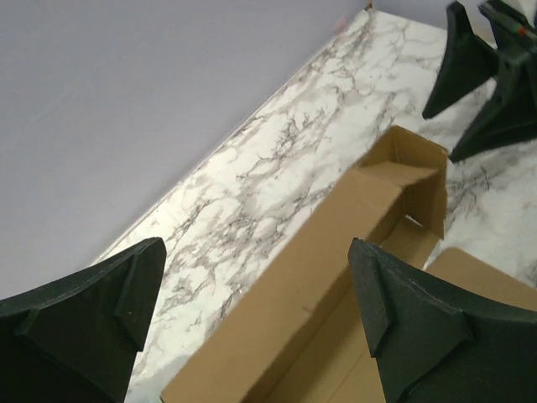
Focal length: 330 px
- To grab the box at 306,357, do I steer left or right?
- right
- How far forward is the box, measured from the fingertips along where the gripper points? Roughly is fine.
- roughly 36 mm
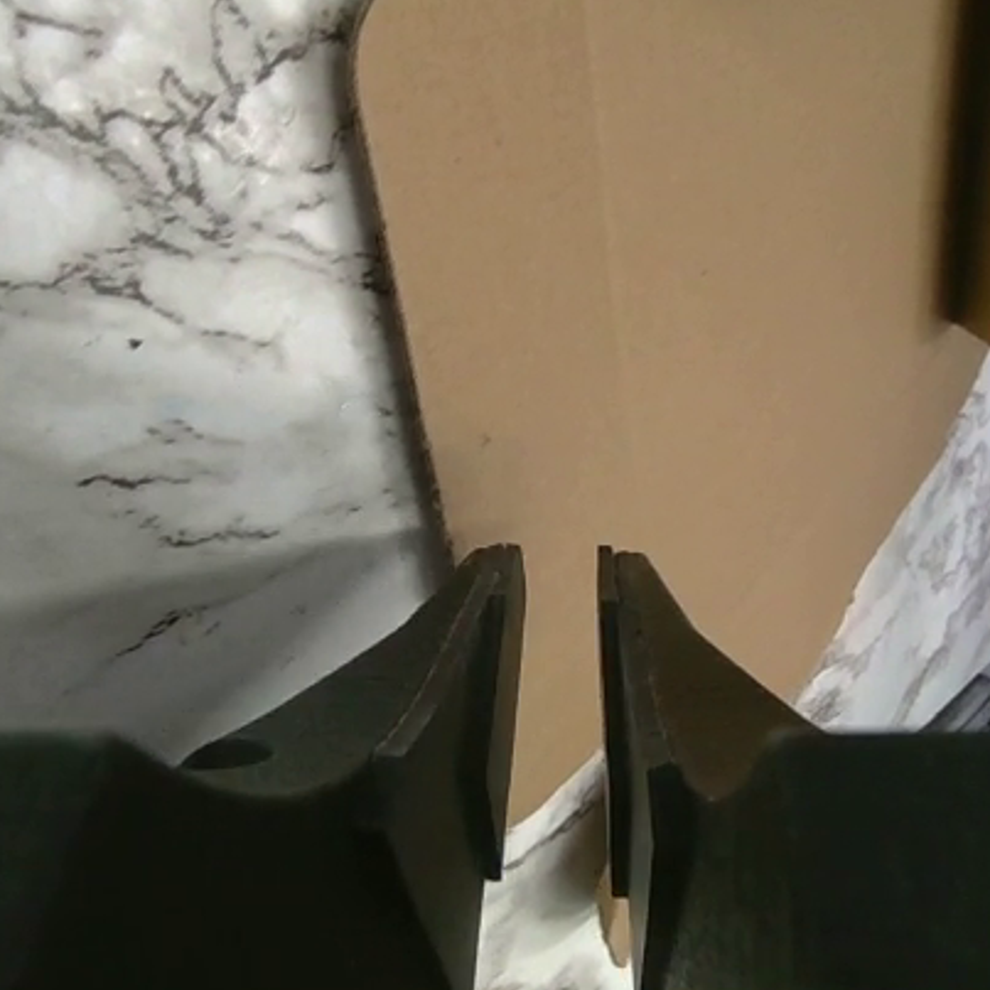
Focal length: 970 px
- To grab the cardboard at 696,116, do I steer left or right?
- right
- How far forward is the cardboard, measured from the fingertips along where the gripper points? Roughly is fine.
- roughly 97 mm
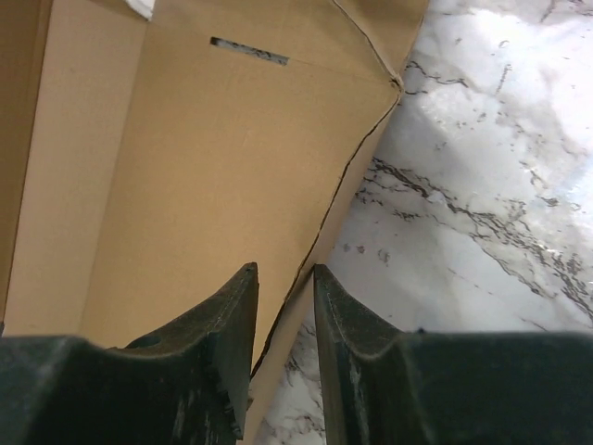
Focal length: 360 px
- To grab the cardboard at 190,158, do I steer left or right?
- left
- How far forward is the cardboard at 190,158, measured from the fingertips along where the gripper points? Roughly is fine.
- roughly 92 mm
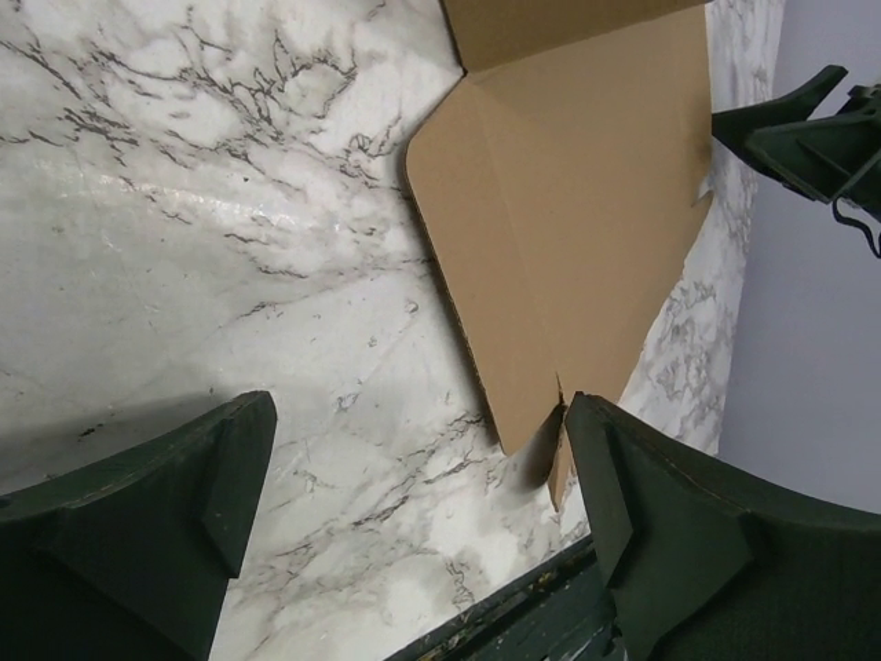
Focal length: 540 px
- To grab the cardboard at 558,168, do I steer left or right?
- right
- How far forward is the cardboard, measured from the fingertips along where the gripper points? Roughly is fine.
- roughly 167 mm
